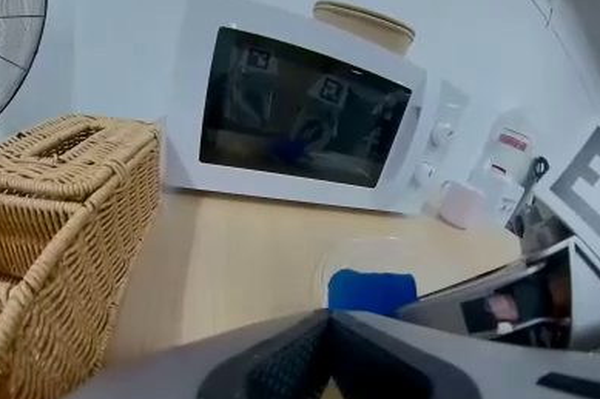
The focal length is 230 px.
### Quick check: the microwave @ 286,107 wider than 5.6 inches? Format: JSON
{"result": true}

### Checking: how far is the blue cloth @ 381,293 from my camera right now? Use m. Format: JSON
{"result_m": 0.162}

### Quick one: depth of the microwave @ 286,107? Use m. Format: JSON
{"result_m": 0.285}

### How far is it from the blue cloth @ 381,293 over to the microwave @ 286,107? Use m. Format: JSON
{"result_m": 0.241}

